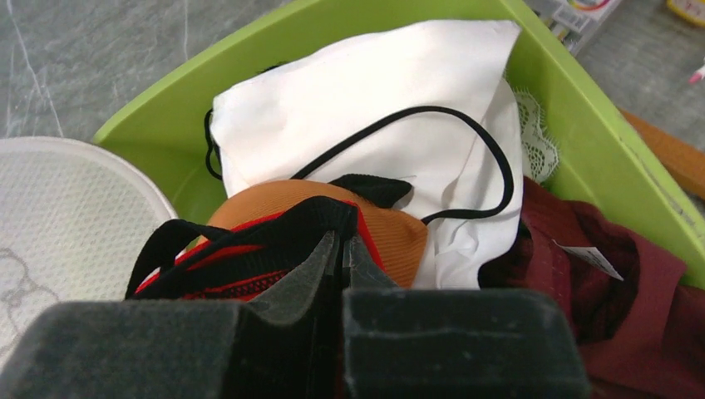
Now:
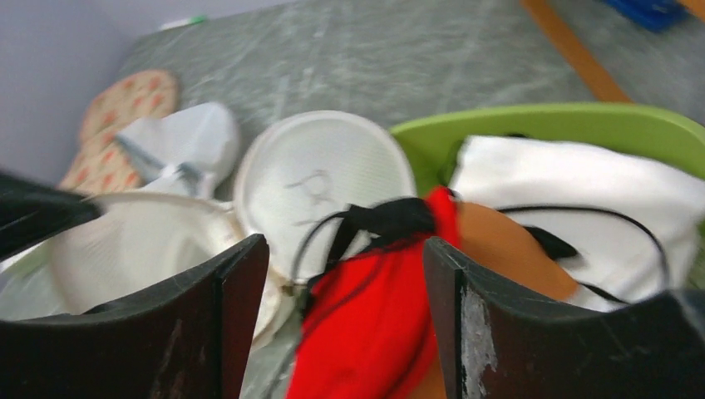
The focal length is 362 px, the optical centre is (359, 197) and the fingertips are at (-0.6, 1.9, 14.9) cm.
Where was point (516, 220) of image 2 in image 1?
[319, 179]
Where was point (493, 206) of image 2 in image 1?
[287, 176]
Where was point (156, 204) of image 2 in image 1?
out of view
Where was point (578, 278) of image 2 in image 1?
[422, 215]
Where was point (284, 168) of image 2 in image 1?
out of view
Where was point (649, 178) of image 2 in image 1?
[434, 45]
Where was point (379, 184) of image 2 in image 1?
[110, 223]
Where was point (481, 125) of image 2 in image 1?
[219, 76]
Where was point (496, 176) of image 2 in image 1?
[266, 136]
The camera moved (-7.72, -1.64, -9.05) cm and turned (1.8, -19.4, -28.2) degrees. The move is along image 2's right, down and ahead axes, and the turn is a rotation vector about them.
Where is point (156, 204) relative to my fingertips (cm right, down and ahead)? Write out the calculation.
Same point in image 1: out of view, so can't triangulate
Depth by eye ≈ 30.3 cm
Right of the camera = (x - centre x) * depth / focal length = (156 - 359) * 30.3 / 362 = -17.0 cm
Down from the camera = (y - centre y) * depth / focal length = (204 - 197) * 30.3 / 362 = 0.6 cm
Offset = (right, down, depth) - fingertips = (-17.0, 0.6, 30.3) - (-0.6, 1.9, 14.9) = (-16.4, -1.3, 15.4) cm
Would the fingertips close on that exact spot? no
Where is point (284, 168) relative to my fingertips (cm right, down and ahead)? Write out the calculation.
Same point in image 1: out of view, so can't triangulate
Depth by eye ≈ 33.1 cm
Right of the camera = (x - centre x) * depth / focal length = (284 - 359) * 33.1 / 362 = -6.9 cm
Down from the camera = (y - centre y) * depth / focal length = (168 - 197) * 33.1 / 362 = -2.7 cm
Offset = (right, down, depth) - fingertips = (-6.9, -2.7, 33.1) - (-0.6, 1.9, 14.9) = (-6.3, -4.6, 18.2) cm
Would the fingertips close on that exact spot? no
